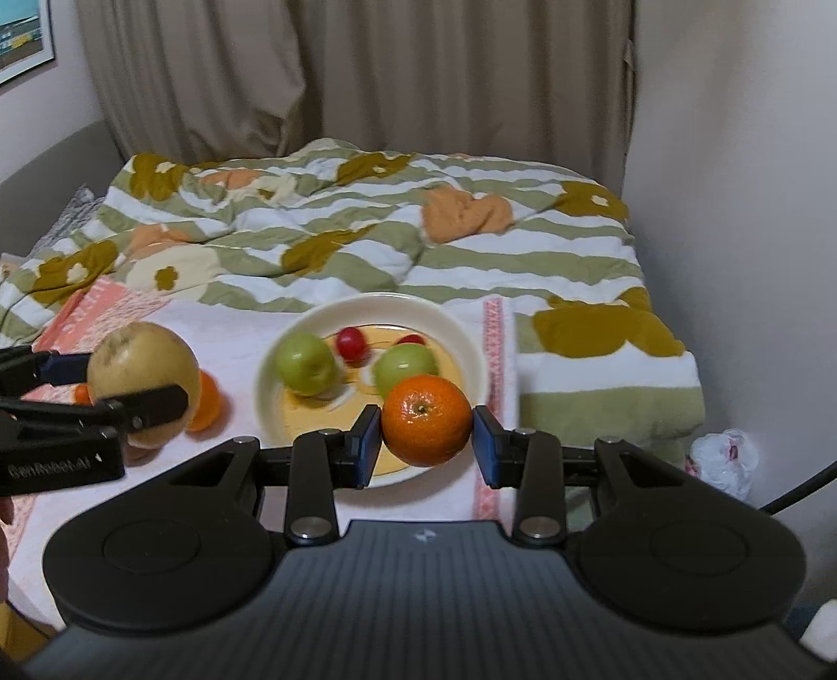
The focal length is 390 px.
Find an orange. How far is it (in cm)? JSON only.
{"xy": [425, 419], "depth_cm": 12.3}
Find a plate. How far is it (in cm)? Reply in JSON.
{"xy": [411, 313], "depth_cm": 37.9}
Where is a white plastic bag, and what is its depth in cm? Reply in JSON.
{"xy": [725, 461], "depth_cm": 49.4}
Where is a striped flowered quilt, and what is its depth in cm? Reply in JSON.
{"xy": [324, 223], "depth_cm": 91.4}
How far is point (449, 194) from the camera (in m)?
0.91
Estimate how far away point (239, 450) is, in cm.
8.7
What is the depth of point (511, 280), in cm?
73.4
